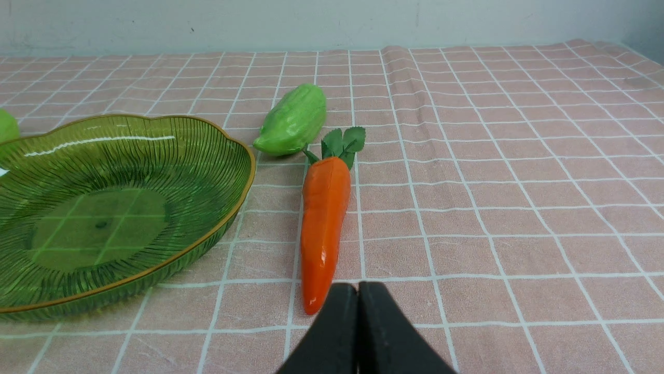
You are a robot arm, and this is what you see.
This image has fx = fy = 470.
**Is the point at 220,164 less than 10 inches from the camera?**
no

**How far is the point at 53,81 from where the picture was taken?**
63.8 centimetres

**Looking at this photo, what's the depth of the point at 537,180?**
42.9 centimetres

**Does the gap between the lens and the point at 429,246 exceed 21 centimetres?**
yes

